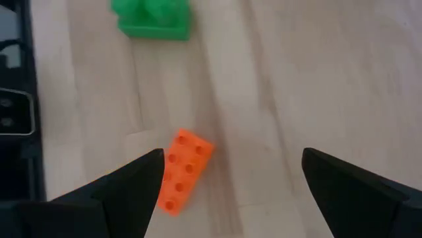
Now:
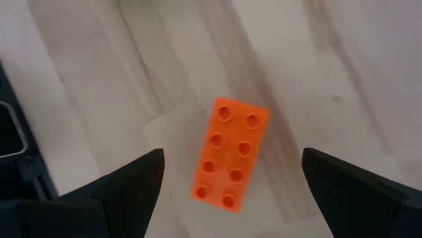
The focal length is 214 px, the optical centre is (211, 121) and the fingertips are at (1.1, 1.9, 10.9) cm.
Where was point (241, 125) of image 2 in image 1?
[190, 151]
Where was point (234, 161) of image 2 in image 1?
[180, 176]
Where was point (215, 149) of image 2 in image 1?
[170, 164]
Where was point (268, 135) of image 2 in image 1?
[213, 164]
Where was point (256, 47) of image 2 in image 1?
[218, 95]
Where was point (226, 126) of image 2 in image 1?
[180, 150]
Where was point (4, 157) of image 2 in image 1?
[13, 135]
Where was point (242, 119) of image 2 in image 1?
[192, 148]
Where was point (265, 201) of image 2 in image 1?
[201, 214]
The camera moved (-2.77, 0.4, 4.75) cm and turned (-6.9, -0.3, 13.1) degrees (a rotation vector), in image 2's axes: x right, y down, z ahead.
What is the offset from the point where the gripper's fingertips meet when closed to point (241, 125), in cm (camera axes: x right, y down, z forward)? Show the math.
In image 1: (190, 151)
Lens distortion: small
Without the rotation = (190, 151) rotated by (6.9, 0.3, -13.1) degrees = (196, 129)
Shift in x = 196 − 241 = -45 px
Pixels from centre = 196 − 211 = -15 px
Depth = (focal length × move right − pixels from centre × move ahead) ÷ shift = (214 × (-2.77) − (-15) × 4.75) ÷ (-45) = (-592.78 − (-71.25)) ÷ (-45) = -521.53 ÷ (-45) = 11.6 cm
Right of the camera = (x − centre x) × depth ÷ focal length = (241 − 211) × 11.6 ÷ 214 = 1.6 cm
Down from the camera = (y − centre y) × depth ÷ focal length = (125 − 121) × 11.6 ÷ 214 = 0.2 cm
Offset = (right, down, depth) − fingertips = (1.6, 0.2, 11.6) − (1.1, 1.9, 10.9) = (0.5, -1.7, 0.7) cm
Between the fingers? maybe
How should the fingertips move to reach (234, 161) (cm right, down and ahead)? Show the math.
In image 1: (180, 176)
Lens distortion: small
Without the rotation = (180, 176) rotated by (6.9, 0.3, -13.1) degrees = (192, 155)
Shift in x = 192 − 234 = -42 px
Pixels from centre = 192 − 211 = -19 px
Depth = (focal length × move right − pixels from centre × move ahead) ÷ shift = (214 × (-2.77) − (-19) × 4.75) ÷ (-42) = (-592.78 − (-90.25)) ÷ (-42) = -502.53 ÷ (-42) = 12.0 cm
Right of the camera = (x − centre x) × depth ÷ focal length = (234 − 211) × 12.0 ÷ 214 = 1.3 cm
Down from the camera = (y − centre y) × depth ÷ focal length = (161 − 121) × 12.0 ÷ 214 = 2.2 cm
Offset = (right, down, depth) − fingertips = (1.3, 2.2, 12.0) − (1.1, 1.9, 10.9) = (0.2, 0.3, 1.1) cm
Between the fingers? maybe
